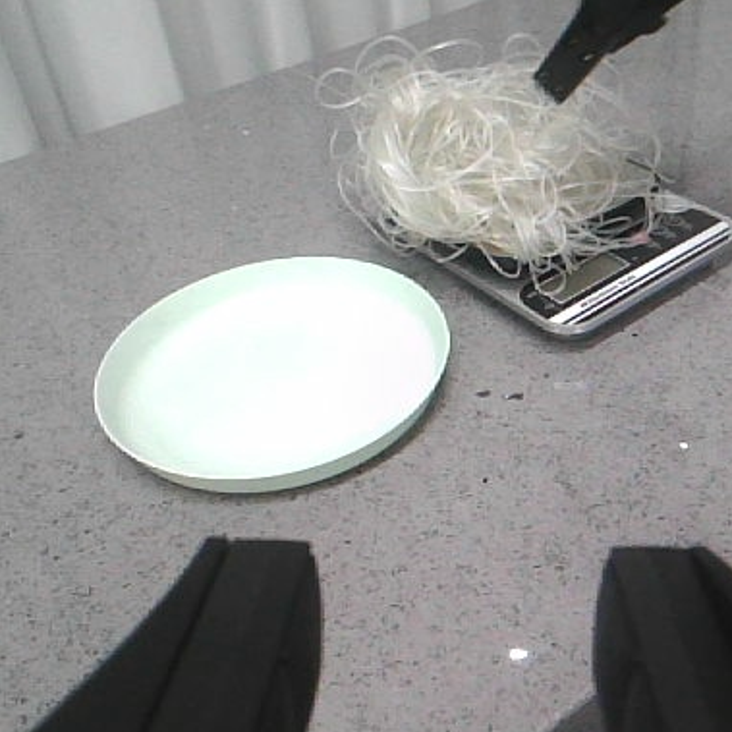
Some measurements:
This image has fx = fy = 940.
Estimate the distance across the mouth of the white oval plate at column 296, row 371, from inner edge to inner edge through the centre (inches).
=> 6.9in
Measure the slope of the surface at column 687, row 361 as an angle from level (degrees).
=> 0 degrees
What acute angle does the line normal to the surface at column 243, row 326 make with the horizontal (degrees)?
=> 88 degrees
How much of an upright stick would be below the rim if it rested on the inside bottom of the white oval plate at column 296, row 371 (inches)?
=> 0.6in
